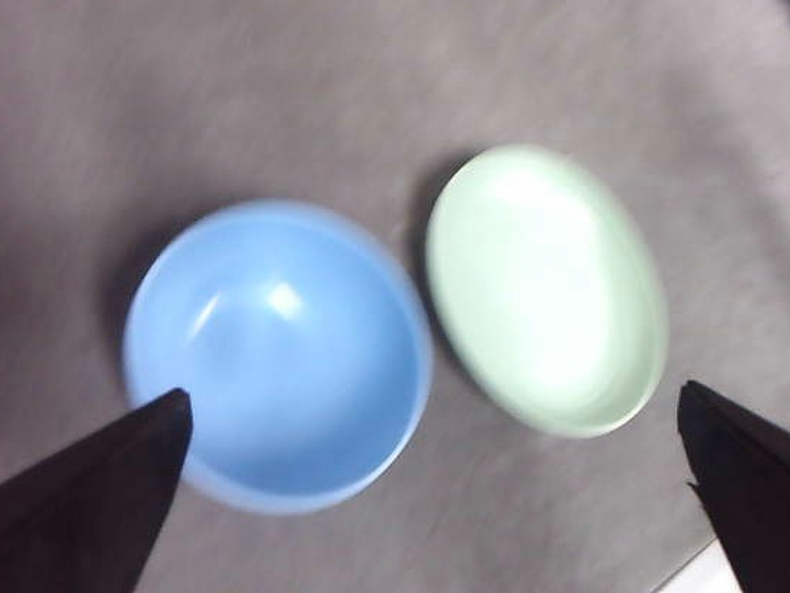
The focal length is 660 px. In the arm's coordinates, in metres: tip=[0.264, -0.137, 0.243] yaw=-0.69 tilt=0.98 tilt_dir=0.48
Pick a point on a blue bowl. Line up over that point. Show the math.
Blue bowl: at (273, 310)
Where the gripper would land: (179, 529)
Gap right in the picture: about 0.024 m
Gap up in the picture: about 0.106 m
Picture right, in the arm's axes = (cos(yaw), sin(yaw)) = (cos(-0.69), sin(-0.69)) = (0.771, -0.637)
Picture up, in the arm's axes = (-sin(yaw), cos(yaw)) = (0.637, 0.771)
Move = gap right * picture right + gap up * picture up = 0.024 * (0.771, -0.637) + 0.106 * (0.637, 0.771) = (0.086, 0.066) m
Target = tip + move = (0.264, -0.137) + (0.086, 0.066) = (0.350, -0.071) m
Distance to move = sqrt(0.086^2 + 0.066^2) = 0.108 m
Lined up already (within 0.02 m)? 0.108 >= 0.02, so no
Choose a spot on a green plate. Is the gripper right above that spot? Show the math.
Green plate: at (545, 284)
Where the gripper would land: (179, 529)
Gap right in the picture: about 0.219 m
Gap up in the picture: about 0.172 m
Picture right, in the arm's axes = (cos(yaw), sin(yaw)) = (cos(-0.69), sin(-0.69)) = (0.771, -0.637)
Picture up, in the arm's axes = (-sin(yaw), cos(yaw)) = (0.637, 0.771)
Move = gap right * picture right + gap up * picture up = 0.219 * (0.771, -0.637) + 0.172 * (0.637, 0.771) = (0.278, -0.007) m
Target = tip + move = (0.264, -0.137) + (0.278, -0.007) = (0.542, -0.144) m
Distance to move = sqrt(0.278^2 + (-0.007)^2) = 0.278 m
Lined up (within 0.02 m)? 0.278 >= 0.02, so no
